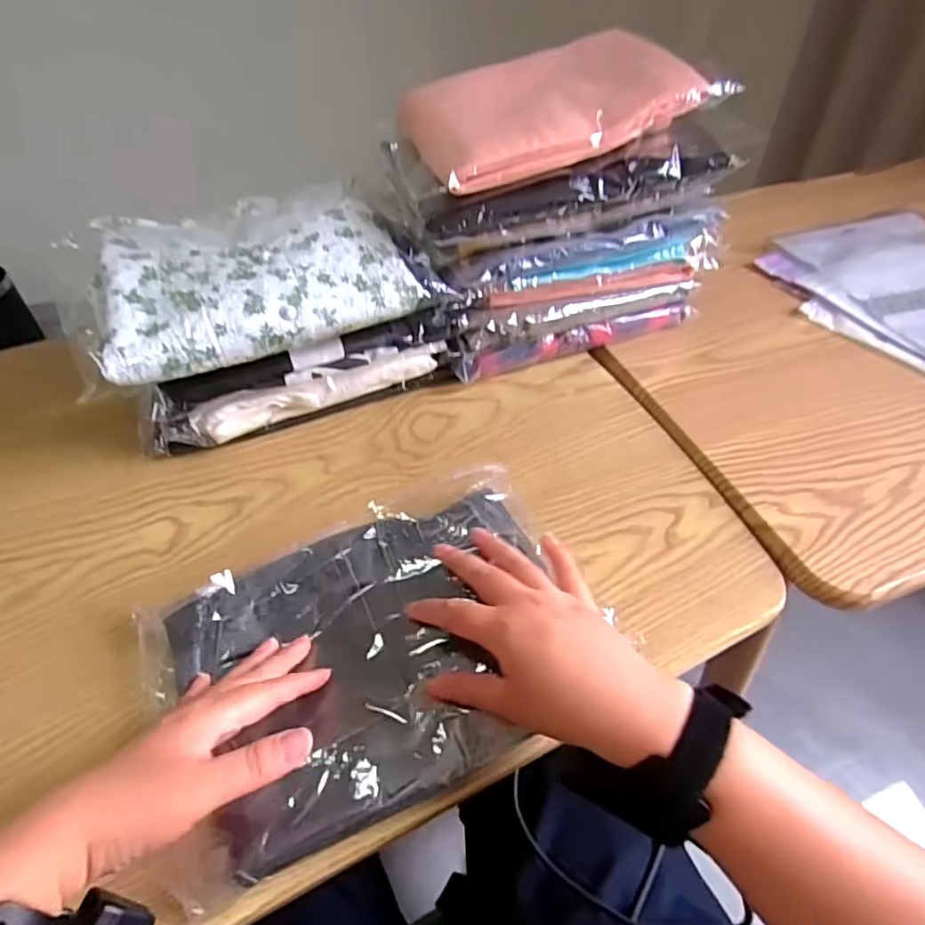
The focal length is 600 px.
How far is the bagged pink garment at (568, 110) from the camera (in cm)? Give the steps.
Edge pixels: (429, 171), (733, 84)
Actual size ≈ 27.4 cm
Size in the image = √((733 − 429)² + (171 − 84)²) = 316 px
Distance = focal length × actual size ÷ size in the image = 600 × 27.4 ÷ 316 = 52.0 cm
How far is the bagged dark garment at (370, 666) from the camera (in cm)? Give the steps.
Edge pixels: (160, 714), (537, 541)
Actual size ≈ 26.7 cm
Size in the image = √((537 − 160)² + (714 − 541)²) = 415 px
Distance = focal length × actual size ÷ size in the image = 600 × 26.7 ÷ 415 = 38.6 cm
